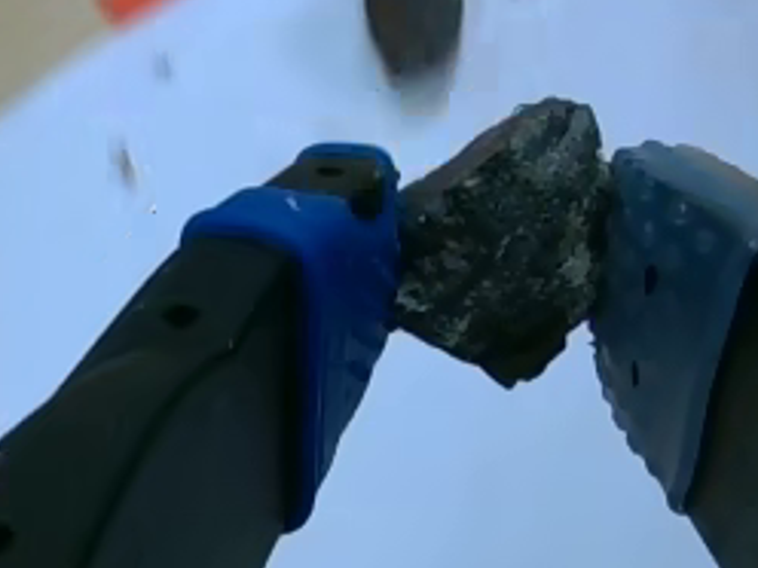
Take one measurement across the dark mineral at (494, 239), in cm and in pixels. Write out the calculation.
Physical size ≈ 2.3 cm
Edges: (402, 234), (597, 246)
Apparent size = sqrt((597 - 402)^2 + (246 - 234)^2) = 195 px
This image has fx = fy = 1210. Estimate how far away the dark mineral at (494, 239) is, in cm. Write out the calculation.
Distance = focal length * physical size / apparent size = 1210 * 2.3 / 195 = 14.3 cm
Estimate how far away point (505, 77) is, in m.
0.244
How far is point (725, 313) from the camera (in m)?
0.114
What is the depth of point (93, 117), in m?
0.242
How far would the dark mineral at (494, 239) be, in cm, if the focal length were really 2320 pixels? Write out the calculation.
Distance = focal length * physical size / apparent size = 2320 * 2.3 / 195 = 27.4 cm
